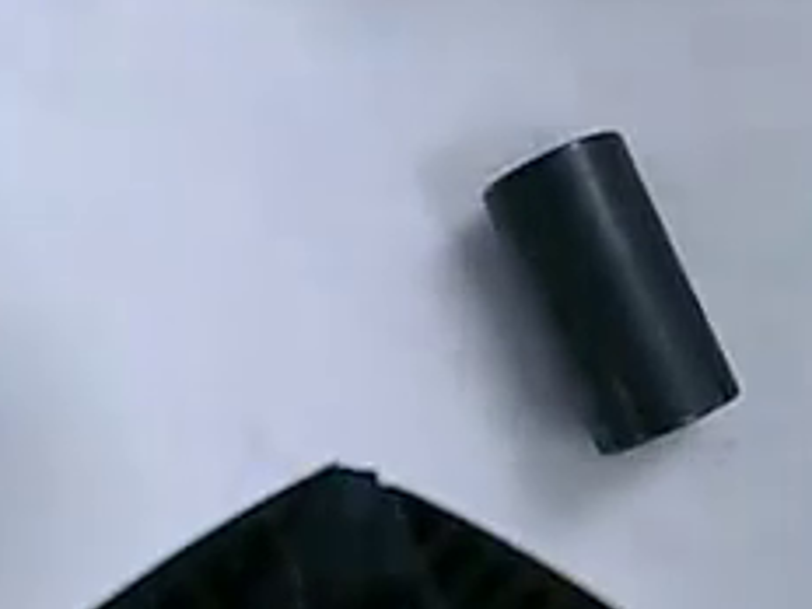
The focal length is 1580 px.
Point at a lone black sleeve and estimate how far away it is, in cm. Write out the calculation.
Location: (614, 295)
Edges: (544, 151), (674, 431)
Span in pixels = √((674 - 544)² + (431 - 151)²) = 309 px
True span ≈ 3.5 cm
Depth = focal length · true span / span in pixels = 1580 · 3.5 / 309 = 17.9 cm
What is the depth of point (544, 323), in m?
0.195
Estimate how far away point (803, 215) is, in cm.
19.7
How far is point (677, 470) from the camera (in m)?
0.193
